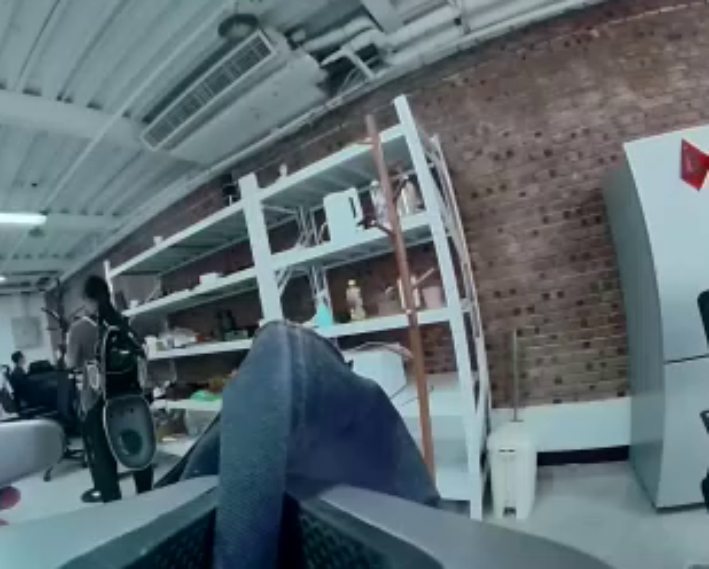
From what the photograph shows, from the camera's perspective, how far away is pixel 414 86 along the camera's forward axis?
7.143ft

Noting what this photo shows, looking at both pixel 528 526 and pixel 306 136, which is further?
pixel 306 136

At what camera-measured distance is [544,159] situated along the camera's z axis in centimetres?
189.6

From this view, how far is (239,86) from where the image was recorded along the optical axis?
2.02m

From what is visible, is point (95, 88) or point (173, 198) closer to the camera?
point (95, 88)

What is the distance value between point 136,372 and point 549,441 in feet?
8.01

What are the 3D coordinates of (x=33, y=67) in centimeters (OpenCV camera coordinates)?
(-177.8, -137.1, 130.9)

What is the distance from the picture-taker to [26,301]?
412.5 cm

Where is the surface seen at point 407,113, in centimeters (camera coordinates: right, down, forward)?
(26.3, -77.3, 155.0)

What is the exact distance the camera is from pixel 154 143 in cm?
219.4

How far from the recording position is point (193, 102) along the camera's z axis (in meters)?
1.97

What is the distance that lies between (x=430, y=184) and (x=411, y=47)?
1.00m

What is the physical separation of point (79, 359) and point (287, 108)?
2174 mm

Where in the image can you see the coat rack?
[400,297]

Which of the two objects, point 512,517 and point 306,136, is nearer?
point 512,517

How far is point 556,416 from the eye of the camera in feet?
6.02

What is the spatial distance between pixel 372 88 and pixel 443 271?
1493 mm

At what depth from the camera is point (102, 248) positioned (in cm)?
380.1
